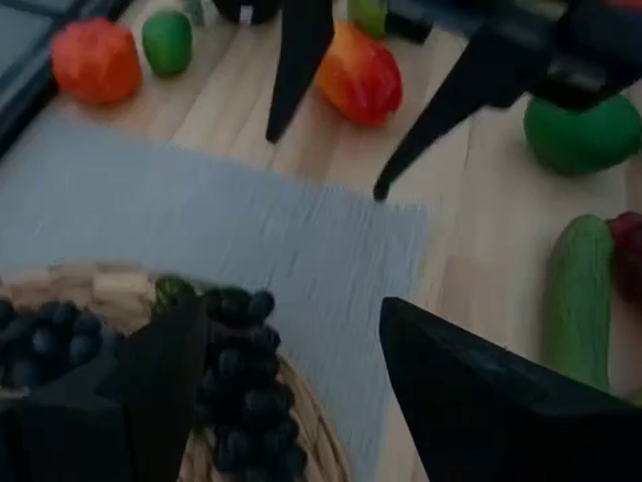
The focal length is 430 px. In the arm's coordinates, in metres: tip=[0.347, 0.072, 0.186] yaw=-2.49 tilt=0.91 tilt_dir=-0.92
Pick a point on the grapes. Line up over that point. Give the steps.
Grapes: at (232, 362)
Spot straight below the gripper: (281, 427)
Gap right in the image ~ -0.027 m
Gap up in the image ~ 0.028 m
Image right, in the arm's axes = (cos(yaw), sin(yaw)) = (cos(-2.49), sin(-2.49)) = (-0.795, -0.606)
Image up, in the arm's axes = (-sin(yaw), cos(yaw)) = (0.606, -0.795)
Move = gap right * image right + gap up * image up = -0.027 * (-0.795, -0.606) + 0.028 * (0.606, -0.795) = (0.038, -0.006) m
New position = tip + move = (0.347, 0.072) + (0.038, -0.006) = (0.385, 0.066) m
Length of the move = sqrt(0.038**2 + (-0.006)**2) = 0.038 m
Already lined up (within 0.02 m)? 0.038 >= 0.02, so no
